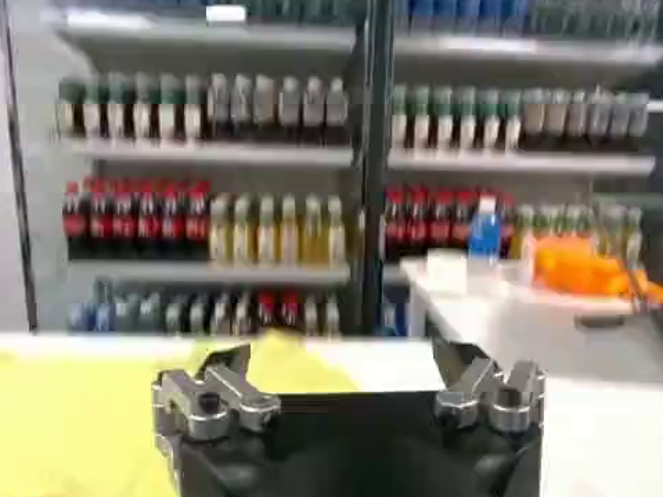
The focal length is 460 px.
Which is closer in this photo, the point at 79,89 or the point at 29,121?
the point at 79,89

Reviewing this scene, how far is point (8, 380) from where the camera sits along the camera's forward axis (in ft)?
1.39

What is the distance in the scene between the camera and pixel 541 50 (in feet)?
4.51

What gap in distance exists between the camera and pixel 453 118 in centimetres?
138.0

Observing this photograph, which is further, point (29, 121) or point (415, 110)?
point (29, 121)

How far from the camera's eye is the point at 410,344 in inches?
21.05

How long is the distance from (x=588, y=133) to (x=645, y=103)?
0.19 meters

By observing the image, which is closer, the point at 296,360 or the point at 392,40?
the point at 296,360

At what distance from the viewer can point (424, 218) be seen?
1.18 metres

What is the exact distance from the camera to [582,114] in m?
1.41

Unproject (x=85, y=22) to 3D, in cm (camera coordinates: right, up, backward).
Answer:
(-68.1, 62.2, -126.8)

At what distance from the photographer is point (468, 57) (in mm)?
1362

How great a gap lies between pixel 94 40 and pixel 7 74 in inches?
9.65

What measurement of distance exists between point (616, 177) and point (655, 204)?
0.470 ft

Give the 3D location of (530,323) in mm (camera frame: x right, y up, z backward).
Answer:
(268, -101, -612)

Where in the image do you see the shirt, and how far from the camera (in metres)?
(24, 424), 0.367 metres

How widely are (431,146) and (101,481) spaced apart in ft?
4.13

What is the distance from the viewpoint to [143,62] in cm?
133.9
